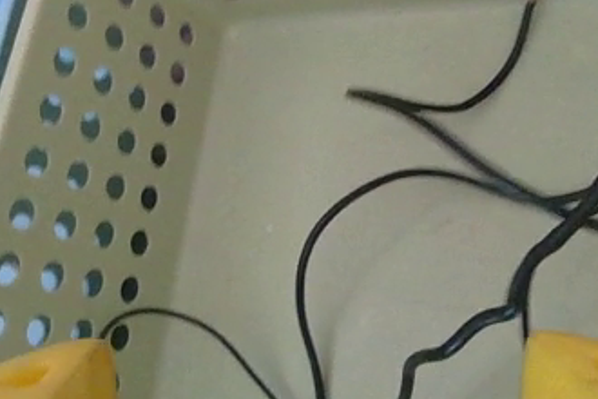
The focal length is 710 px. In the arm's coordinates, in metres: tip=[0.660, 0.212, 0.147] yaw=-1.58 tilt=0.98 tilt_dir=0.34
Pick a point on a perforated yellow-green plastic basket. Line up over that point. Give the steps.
Perforated yellow-green plastic basket: at (124, 142)
Spot straight below the gripper: (508, 397)
Error right in the picture ≈ -0.108 m
Error up in the picture ≈ 0.078 m
Picture right, in the arm's axes = (cos(yaw), sin(yaw)) = (cos(-1.58), sin(-1.58)) = (-0.009, -1.000)
Picture up, in the arm's axes = (-sin(yaw), cos(yaw)) = (1.000, -0.009)
Move = error right · picture right + error up · picture up = -0.108 · (-0.009, -1.000) + 0.078 · (1.000, -0.009) = (0.079, 0.107) m
New position = tip + move = (0.660, 0.212) + (0.079, 0.107) = (0.739, 0.319) m
Distance to move = √(0.079² + 0.107²) = 0.133 m
Lined up to begin with (within 0.02 m)? 0.133 ≥ 0.02, so no
